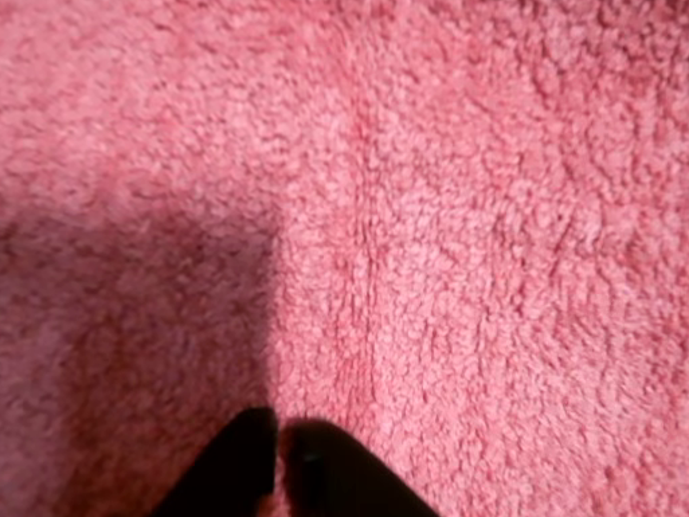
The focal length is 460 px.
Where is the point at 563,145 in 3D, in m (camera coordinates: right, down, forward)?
(0.031, -0.016, 0.070)

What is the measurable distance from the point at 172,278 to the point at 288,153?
0.025 m

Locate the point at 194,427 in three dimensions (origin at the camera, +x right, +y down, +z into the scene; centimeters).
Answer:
(-2.4, 2.7, 7.0)

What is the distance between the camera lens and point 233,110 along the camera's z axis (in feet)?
0.221

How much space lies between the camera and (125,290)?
67 millimetres

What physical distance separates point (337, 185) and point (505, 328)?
1.31 inches

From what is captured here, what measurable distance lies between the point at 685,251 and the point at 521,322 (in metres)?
0.026

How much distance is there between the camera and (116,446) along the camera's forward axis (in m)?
0.068

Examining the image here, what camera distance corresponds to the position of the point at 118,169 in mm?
66

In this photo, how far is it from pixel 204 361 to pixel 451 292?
0.128 feet

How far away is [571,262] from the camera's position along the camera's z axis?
0.070m

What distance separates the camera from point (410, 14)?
0.068 meters

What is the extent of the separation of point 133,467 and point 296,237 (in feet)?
0.144

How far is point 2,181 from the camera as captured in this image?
6.5 centimetres

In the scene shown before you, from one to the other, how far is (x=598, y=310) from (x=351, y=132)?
0.045 meters

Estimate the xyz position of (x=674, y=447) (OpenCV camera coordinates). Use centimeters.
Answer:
(5.1, 3.0, 7.2)

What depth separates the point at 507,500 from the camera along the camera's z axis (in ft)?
0.237

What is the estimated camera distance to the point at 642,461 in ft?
0.235
